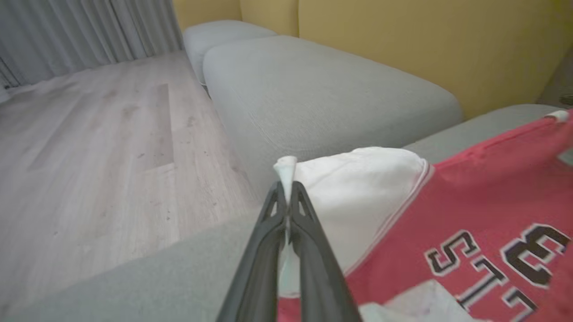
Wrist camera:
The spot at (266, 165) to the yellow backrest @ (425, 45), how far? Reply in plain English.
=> The Euclidean distance from the spot at (266, 165) to the yellow backrest @ (425, 45) measures 62.2 cm.
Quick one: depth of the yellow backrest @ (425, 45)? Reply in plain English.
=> From the viewpoint of this photo, the yellow backrest @ (425, 45) is 64.9 cm away.
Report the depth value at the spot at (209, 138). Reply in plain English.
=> Measured from the camera, the spot at (209, 138) is 111.6 cm away.
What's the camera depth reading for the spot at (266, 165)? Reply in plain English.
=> The scene depth at the spot at (266, 165) is 47.1 cm.
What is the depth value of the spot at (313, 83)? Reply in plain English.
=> The distance from the camera to the spot at (313, 83) comes out to 59.6 cm.
